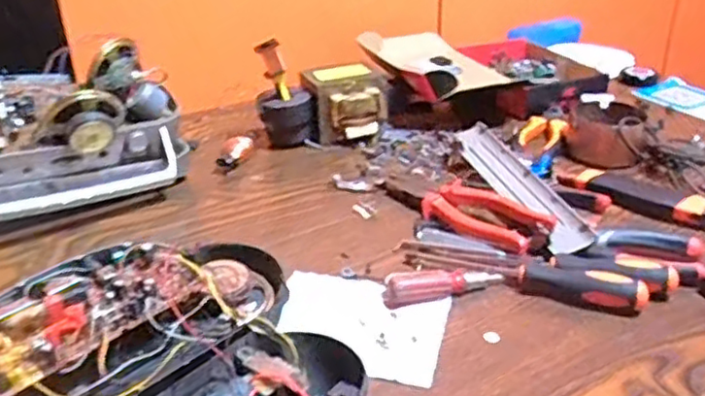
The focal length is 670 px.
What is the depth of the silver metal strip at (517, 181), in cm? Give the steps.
Opposite edges: (468, 128), (580, 250)
Actual span parallel to the image plane: about 16.6 cm
Span in pixels = sqrt((580 - 468)^2 + (250 - 128)^2) = 166 px
Depth = focal length * actual span / span in pixels = 670 * 16.6 / 166 = 67.0 cm
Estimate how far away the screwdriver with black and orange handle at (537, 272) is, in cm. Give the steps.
Opposite edges: (394, 248), (650, 300)
Actual span parallel to the image plane: about 21.9 cm
Span in pixels = sqrt((650 - 394)^2 + (300 - 248)^2) = 261 px
Depth = focal length * actual span / span in pixels = 670 * 21.9 / 261 = 56.2 cm
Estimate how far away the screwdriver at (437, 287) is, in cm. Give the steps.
Opposite edges: (383, 301), (505, 276)
Actual span parallel to the image plane: about 10.1 cm
Span in pixels = sqrt((505 - 383)^2 + (301 - 276)^2) = 125 px
Depth = focal length * actual span / span in pixels = 670 * 10.1 / 125 = 54.1 cm
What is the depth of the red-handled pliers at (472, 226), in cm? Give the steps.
Opposite edges: (424, 194), (547, 243)
Actual span parallel to the image plane: about 12.9 cm
Span in pixels = sqrt((547 - 424)^2 + (243 - 194)^2) = 132 px
Depth = focal length * actual span / span in pixels = 670 * 12.9 / 132 = 65.5 cm
